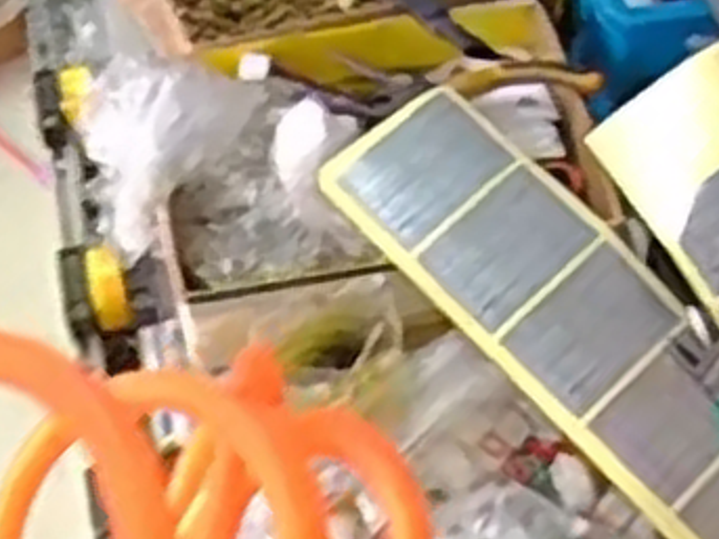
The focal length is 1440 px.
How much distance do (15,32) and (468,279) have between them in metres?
0.411

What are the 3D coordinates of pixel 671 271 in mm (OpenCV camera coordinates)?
(148, 1, 677)

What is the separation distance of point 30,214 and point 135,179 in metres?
0.238

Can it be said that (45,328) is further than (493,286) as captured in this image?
Yes

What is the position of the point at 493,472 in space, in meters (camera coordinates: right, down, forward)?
(0.063, 0.095, 0.670)

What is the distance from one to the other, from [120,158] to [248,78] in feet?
0.363

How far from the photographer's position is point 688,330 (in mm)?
666

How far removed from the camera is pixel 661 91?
0.725m

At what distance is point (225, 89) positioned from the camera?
735 mm

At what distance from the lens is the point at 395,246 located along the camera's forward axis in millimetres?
673

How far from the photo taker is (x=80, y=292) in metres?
0.786

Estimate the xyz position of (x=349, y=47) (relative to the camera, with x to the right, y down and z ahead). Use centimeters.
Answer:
(-0.6, -12.1, 78.3)

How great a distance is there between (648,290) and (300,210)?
0.171 metres

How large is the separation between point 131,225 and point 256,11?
0.219 metres

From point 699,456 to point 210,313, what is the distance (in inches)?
9.22

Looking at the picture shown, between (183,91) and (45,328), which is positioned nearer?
(183,91)

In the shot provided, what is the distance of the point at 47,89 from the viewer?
88.6cm

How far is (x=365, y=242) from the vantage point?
0.682 m

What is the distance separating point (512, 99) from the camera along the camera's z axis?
75.6 cm

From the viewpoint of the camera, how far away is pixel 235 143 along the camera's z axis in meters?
0.733
